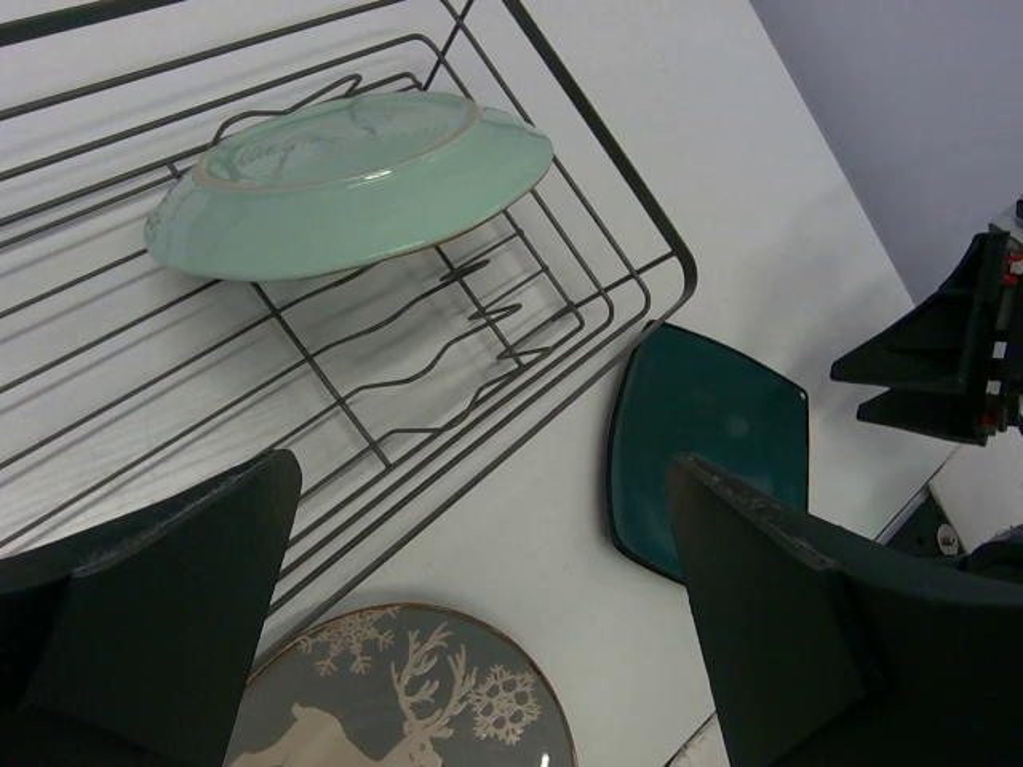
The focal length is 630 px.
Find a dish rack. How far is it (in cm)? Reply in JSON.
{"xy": [406, 371], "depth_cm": 38.6}
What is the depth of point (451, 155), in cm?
24.8
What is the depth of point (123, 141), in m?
0.346
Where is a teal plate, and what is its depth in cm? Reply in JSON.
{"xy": [694, 395], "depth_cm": 45.8}
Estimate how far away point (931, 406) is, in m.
0.456
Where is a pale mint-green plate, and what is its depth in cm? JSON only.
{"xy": [342, 184], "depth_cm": 23.7}
